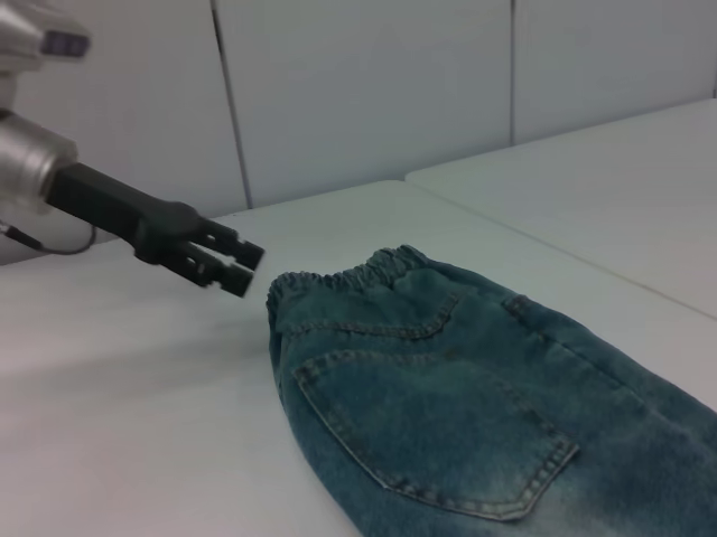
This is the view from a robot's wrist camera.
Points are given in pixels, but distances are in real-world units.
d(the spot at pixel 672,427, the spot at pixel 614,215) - 14.2 inches
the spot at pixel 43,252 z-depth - 29.8 inches
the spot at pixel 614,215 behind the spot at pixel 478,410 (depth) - 11.2 inches
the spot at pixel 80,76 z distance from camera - 28.1 inches
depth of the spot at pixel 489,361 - 17.8 inches
